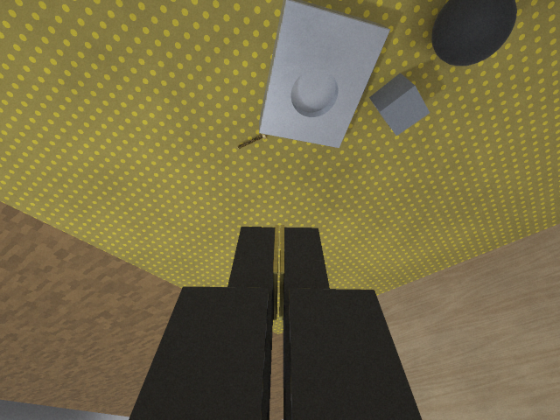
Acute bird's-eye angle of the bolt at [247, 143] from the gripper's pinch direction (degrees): 25
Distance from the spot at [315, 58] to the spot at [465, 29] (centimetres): 8
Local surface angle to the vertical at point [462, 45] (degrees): 51
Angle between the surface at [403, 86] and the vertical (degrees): 0
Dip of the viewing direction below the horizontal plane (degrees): 47
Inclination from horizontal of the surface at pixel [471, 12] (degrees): 49
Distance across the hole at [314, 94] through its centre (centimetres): 3
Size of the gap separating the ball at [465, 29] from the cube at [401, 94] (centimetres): 2
